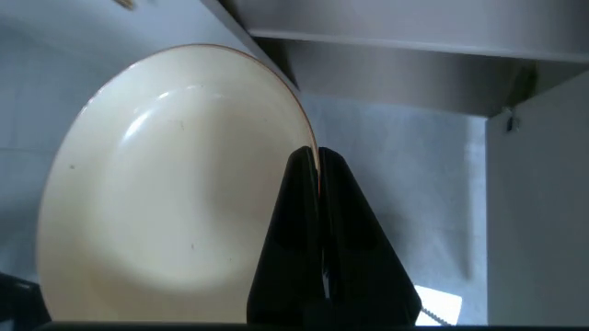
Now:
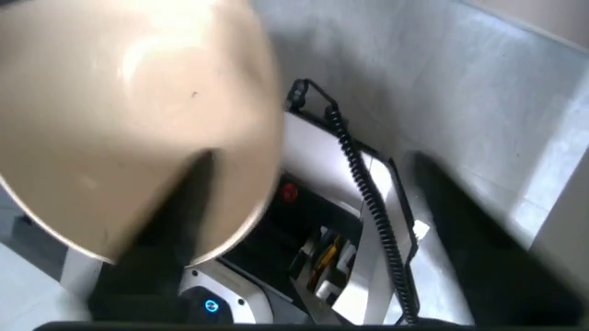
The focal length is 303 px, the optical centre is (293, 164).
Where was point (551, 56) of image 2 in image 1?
[438, 120]
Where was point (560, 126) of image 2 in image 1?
[471, 168]
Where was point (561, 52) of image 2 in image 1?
[444, 116]
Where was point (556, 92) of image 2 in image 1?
[455, 144]
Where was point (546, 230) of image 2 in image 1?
[489, 257]
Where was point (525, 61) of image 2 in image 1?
[422, 128]
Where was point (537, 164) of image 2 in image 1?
[470, 203]
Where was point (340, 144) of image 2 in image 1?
hidden
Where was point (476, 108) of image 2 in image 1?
[402, 172]
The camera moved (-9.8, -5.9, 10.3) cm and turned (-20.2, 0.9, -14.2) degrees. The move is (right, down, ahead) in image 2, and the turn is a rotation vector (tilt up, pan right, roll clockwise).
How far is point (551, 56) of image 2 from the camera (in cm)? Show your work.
Match in image 1: (438, 120)
Lens distortion: small
With the camera's turn undone = (438, 120) rotated by (20.2, -0.9, 14.2) degrees = (467, 44)
Parallax in x = 467 - 551 = -84 px
Pixels from centre = 467 - 293 = 174 px
Depth = (focal length · move right - pixels from centre · move ahead) / parallax = (303 · (-9.8) - 174 · 10.3) / (-84) = (-2969.4 - 1792.2) / (-84) = -4761.6 / (-84) = 56.7 cm
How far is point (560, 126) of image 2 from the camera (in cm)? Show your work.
Match in image 1: (471, 168)
Lens distortion: small
With the camera's turn undone = (471, 168) rotated by (20.2, -0.9, 14.2) degrees = (477, 104)
Parallax in x = 477 - 560 = -83 px
Pixels from centre = 477 - 293 = 184 px
Depth = (focal length · move right - pixels from centre · move ahead) / parallax = (303 · (-9.8) - 184 · 10.3) / (-83) = (-2969.4 - 1895.2) / (-83) = -4864.6 / (-83) = 58.6 cm
